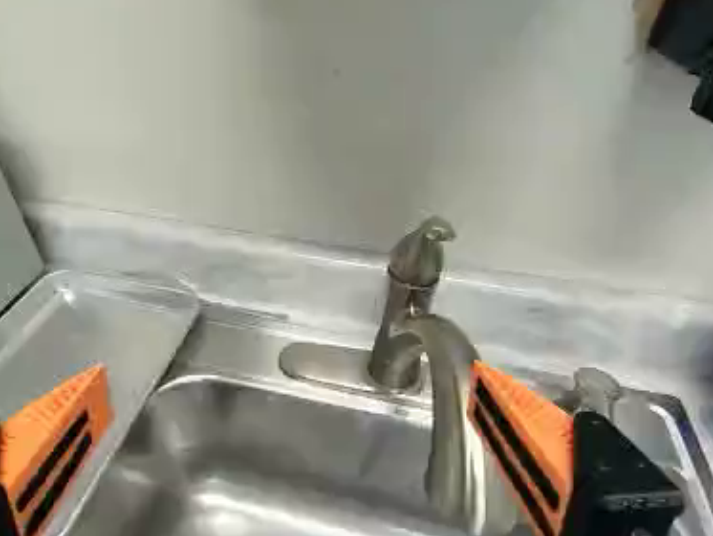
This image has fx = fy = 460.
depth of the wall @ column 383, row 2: 37 centimeters
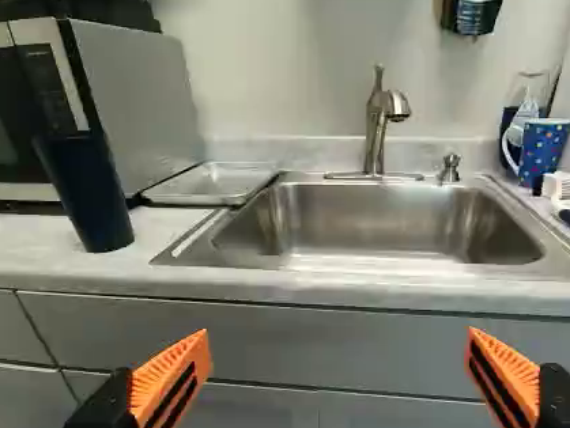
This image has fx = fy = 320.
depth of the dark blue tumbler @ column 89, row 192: 48 centimeters
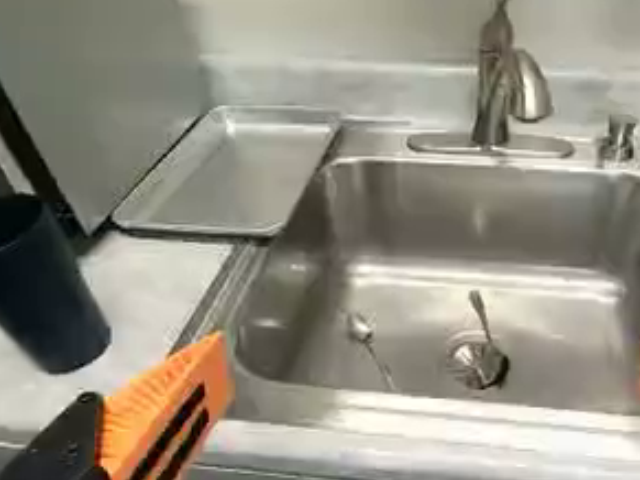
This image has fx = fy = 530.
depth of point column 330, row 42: 82 centimeters
